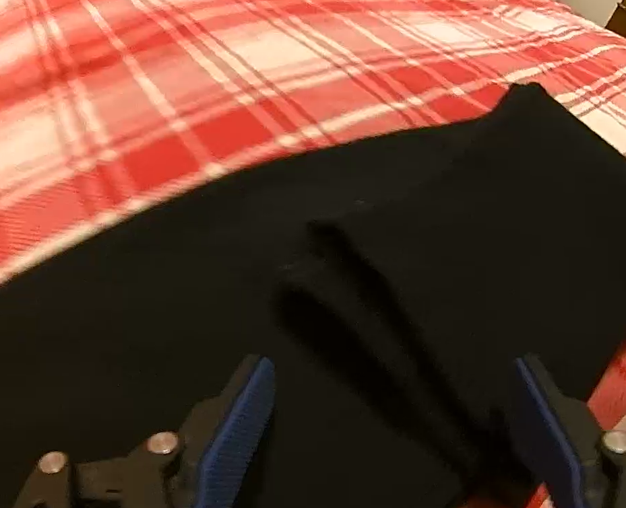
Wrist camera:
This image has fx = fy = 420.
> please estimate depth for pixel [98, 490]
~6.5 cm
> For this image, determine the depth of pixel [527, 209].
~15.2 cm
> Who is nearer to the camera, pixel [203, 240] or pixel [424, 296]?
Pixel [424, 296]
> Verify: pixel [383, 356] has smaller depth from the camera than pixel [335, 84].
Yes
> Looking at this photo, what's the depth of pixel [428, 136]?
~19.4 cm
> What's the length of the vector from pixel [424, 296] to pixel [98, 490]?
~10.9 cm
